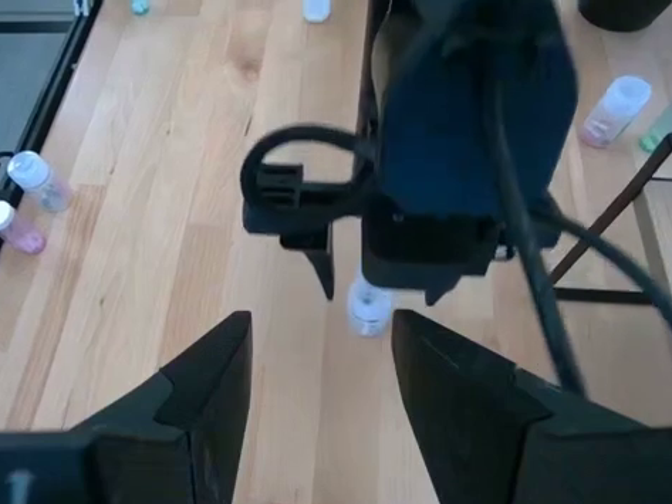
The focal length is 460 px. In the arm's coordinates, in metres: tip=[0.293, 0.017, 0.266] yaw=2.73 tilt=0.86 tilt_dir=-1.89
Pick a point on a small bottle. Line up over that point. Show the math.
Small bottle: at (2, 220)
Where the gripper would land: (340, 447)
Offset right in the image ≈ -0.284 m
Offset up in the image ≈ 0.178 m
Image right, in the arm's axes = (cos(yaw), sin(yaw)) = (cos(2.73), sin(2.73)) = (-0.916, 0.400)
Image up, in the arm's axes = (-sin(yaw), cos(yaw)) = (-0.400, -0.916)
Move = offset right × image right + offset up × image up = -0.284 × (-0.916, 0.400) + 0.178 × (-0.400, -0.916) = (0.189, -0.277) m
Target = tip + move = (0.293, 0.017) + (0.189, -0.277) = (0.482, -0.260) m
Distance to move = √(0.189² + (-0.277)²) = 0.335 m
Lined up before the move (within 0.02 m)? 0.335 ≥ 0.02, so no
